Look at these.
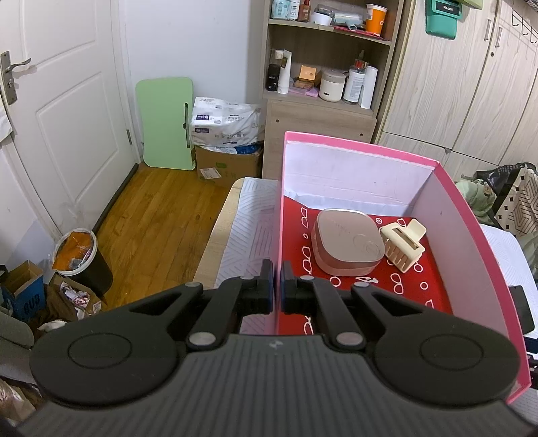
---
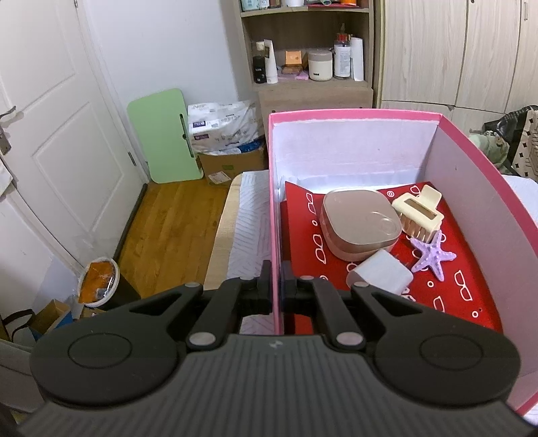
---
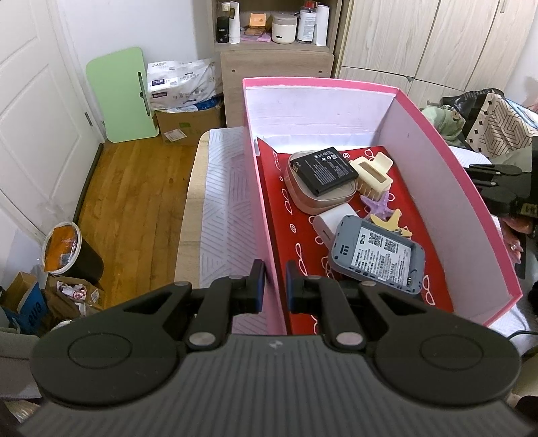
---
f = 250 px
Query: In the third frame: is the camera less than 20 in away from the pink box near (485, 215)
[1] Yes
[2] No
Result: 1
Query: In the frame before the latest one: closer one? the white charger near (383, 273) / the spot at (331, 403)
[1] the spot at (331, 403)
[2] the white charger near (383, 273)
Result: 1
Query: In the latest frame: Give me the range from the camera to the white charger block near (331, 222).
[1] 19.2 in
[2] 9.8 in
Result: 2
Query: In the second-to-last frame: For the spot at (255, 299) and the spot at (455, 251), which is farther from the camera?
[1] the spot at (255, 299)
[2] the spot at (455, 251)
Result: 2
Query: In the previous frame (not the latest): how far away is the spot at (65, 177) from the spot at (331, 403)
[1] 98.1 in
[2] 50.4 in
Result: 2
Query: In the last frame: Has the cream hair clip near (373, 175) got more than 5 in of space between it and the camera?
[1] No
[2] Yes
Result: 2
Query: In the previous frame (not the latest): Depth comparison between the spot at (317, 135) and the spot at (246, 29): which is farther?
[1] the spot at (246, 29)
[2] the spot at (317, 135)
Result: 1
